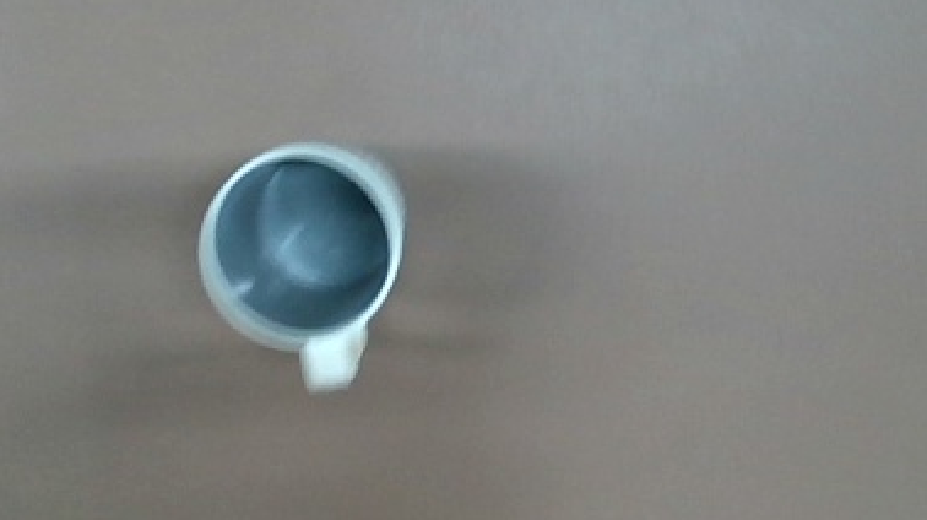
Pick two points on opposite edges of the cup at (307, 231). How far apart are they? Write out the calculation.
Physical size: about 9.2 cm
Opposite edges: (261, 341), (342, 149)
Apparent size = sqrt((342 - 261)^2 + (341 - 149)^2) = 208 px
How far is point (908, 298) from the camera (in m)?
0.482
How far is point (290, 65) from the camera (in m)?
0.476
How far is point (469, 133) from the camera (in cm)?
47.8
